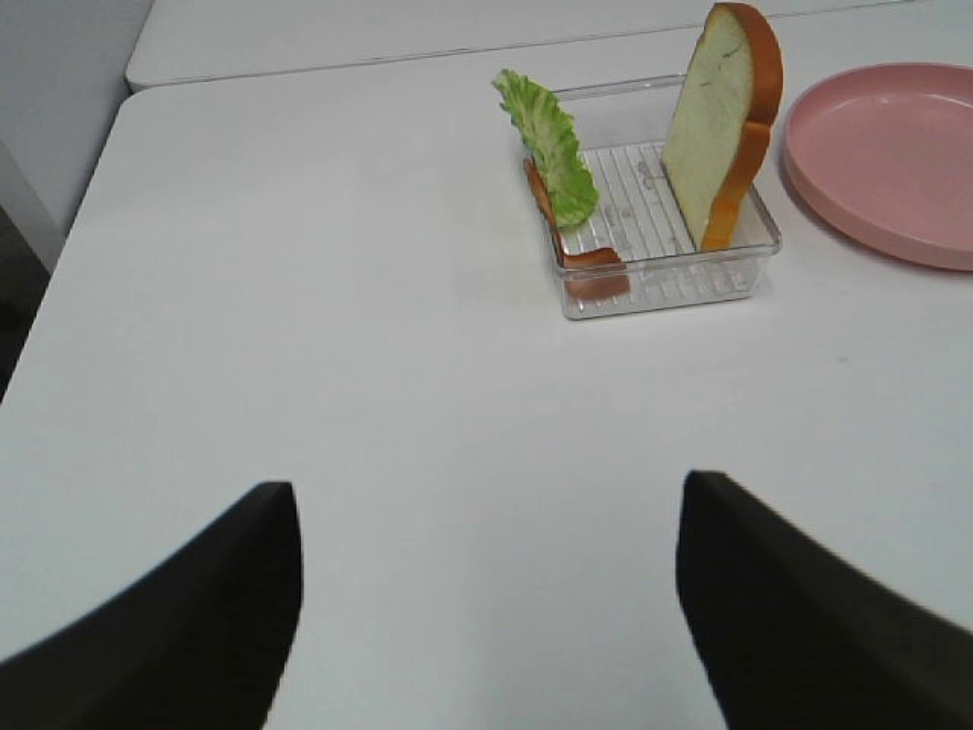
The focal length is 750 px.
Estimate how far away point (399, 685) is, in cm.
33.9
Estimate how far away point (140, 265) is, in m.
0.53
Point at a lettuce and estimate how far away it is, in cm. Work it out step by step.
Pixel: (545, 128)
Edges: (518, 74), (587, 217)
Span in pixels = √((587 - 518)² + (217 - 74)²) = 159 px
Real span ≈ 10.7 cm
Distance = focal length × real span / span in pixels = 750 × 10.7 / 159 = 50.5 cm
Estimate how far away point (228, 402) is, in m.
0.45
